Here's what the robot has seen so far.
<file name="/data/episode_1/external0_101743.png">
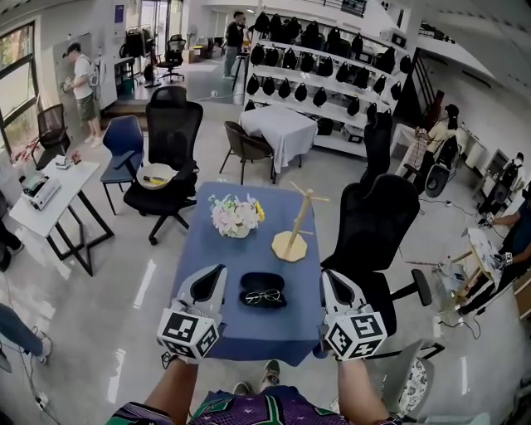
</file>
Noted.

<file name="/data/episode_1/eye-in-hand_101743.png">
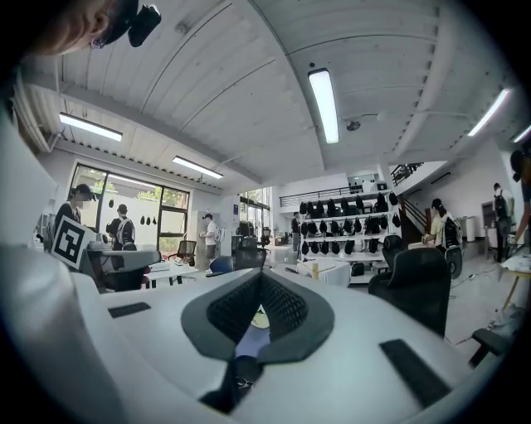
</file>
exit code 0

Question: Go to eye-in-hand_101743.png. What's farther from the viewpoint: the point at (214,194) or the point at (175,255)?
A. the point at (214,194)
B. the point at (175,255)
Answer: A. the point at (214,194)

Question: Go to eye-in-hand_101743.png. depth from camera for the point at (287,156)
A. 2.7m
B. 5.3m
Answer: A. 2.7m

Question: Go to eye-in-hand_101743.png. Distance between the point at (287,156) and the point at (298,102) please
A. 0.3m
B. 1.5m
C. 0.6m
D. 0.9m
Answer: B. 1.5m

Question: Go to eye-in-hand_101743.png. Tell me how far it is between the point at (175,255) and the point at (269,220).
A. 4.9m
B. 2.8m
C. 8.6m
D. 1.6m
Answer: A. 4.9m

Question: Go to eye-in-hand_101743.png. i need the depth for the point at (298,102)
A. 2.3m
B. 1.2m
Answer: B. 1.2m

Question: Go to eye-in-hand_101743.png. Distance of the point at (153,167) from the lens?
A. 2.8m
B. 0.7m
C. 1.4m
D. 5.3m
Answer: A. 2.8m

